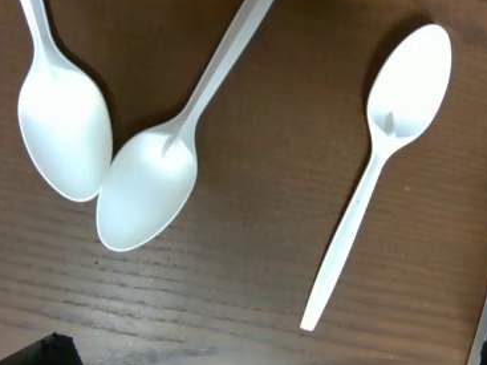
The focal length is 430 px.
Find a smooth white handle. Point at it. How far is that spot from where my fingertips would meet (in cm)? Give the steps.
Where the fingertips would meet: pixel (270, 358), depth: about 9.5 cm
Smooth white handle: pixel (353, 218), depth: about 23.1 cm
Ahead = object depth - fingertip depth = 23.1 - 9.5 = 13.6 cm
Right of the fingertips: about 4.3 cm
Down from the fingertips: about -2.7 cm
Total distance = sqrt(ahead^2 + right^2 + down^2) = sqrt(13.6^2 + 4.3^2 + (-2.7)^2) = 14.5 cm
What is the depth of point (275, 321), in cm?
23.2
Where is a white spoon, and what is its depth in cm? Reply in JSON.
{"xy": [412, 81], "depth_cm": 21.8}
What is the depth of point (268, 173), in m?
0.220
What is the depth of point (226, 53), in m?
0.205
